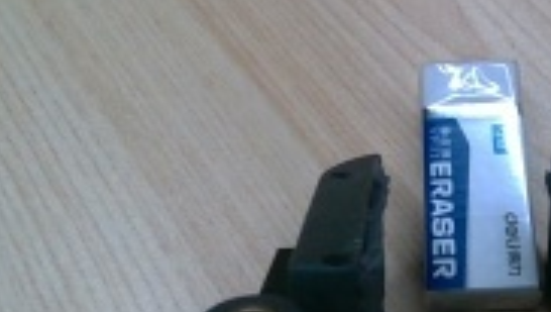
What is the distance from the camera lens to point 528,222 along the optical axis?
0.094 metres

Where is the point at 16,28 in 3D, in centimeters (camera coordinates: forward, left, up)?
(15.7, 5.4, 2.8)

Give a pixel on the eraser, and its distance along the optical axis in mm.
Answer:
[470,180], 102 mm

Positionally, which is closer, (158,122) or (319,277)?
(319,277)

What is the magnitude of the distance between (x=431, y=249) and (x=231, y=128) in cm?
5.0

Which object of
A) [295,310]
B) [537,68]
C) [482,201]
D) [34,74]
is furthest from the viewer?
[34,74]

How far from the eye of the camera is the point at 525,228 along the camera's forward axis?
3.66 inches

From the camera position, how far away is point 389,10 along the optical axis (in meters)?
0.137

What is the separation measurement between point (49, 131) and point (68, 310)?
0.124ft

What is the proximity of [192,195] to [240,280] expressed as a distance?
0.064 feet

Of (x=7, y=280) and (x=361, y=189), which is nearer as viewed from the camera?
(x=361, y=189)

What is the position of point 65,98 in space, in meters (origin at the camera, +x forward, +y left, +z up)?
(0.144, 0.041, 0.012)

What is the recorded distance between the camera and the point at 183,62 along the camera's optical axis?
14.2cm

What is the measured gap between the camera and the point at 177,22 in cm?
14.8

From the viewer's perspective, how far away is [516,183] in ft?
0.325

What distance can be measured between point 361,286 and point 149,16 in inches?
3.92

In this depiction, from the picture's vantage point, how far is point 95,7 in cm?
15.5

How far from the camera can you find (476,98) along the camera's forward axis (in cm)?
10.9
